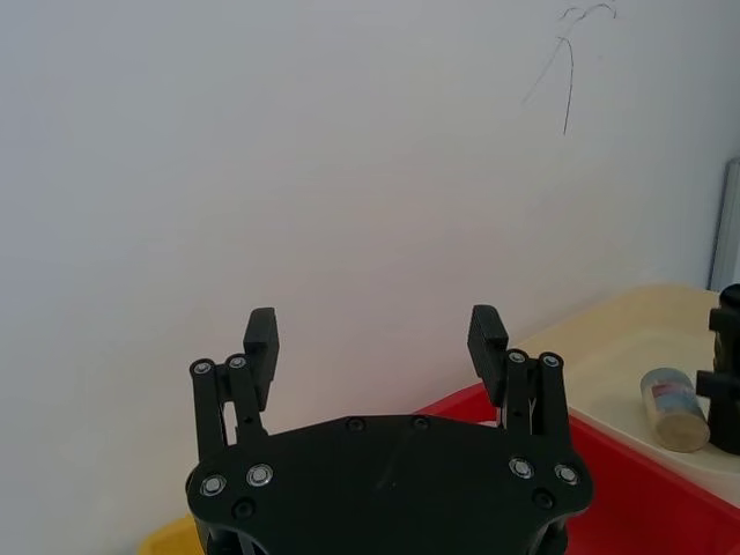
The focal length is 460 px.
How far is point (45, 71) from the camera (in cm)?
28.0
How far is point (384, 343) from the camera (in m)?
0.469
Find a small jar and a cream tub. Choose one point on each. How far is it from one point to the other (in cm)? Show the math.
Small jar: at (675, 408), depth ≈ 44.3 cm
Cream tub: at (612, 346), depth ≈ 65.0 cm
Offset in the image plane ≈ 5.4 cm
Depth offset = 65.0 − 44.3 = 20.7 cm
Total distance = √(offset in the image plane² + depth offset²) = √(5.4² + 20.7²) = 21.4 cm
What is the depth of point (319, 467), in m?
0.110
